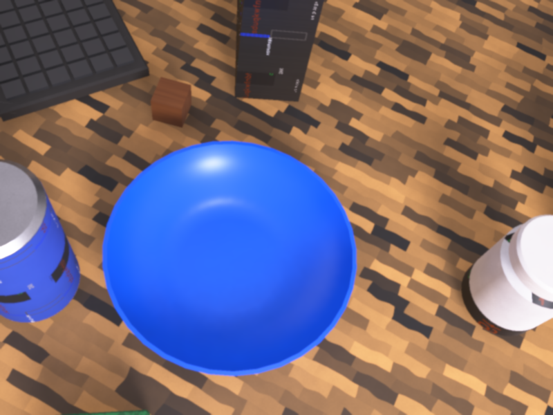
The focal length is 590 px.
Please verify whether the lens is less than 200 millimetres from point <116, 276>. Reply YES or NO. NO
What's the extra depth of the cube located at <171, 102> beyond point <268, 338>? By about 67 millimetres.
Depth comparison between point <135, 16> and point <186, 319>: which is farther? Point <135, 16>, it's more distant.
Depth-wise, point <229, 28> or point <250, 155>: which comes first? Point <250, 155>.
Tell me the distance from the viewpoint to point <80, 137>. Its depth is about 497 millimetres.
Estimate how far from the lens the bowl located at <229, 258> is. Maybe 459 millimetres.
